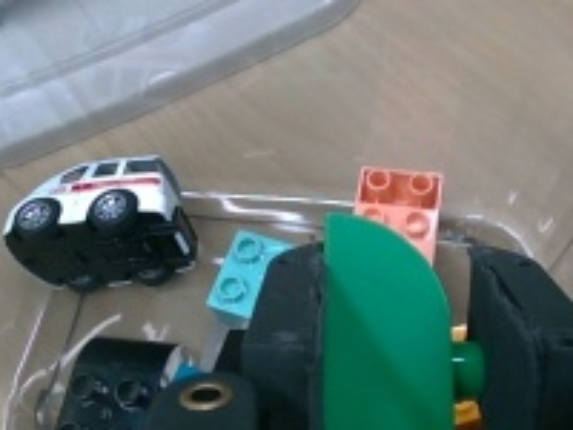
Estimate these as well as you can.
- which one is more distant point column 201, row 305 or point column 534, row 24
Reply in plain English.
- Point column 534, row 24 is farther.
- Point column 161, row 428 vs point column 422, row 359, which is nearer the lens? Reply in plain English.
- Point column 161, row 428 is the nearer one.
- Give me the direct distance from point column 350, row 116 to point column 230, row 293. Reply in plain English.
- My estimate is 11 centimeters.
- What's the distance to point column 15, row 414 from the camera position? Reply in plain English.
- It's roughly 24 centimeters from the lens.
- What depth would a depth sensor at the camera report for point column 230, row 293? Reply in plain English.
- Roughly 22 centimeters.
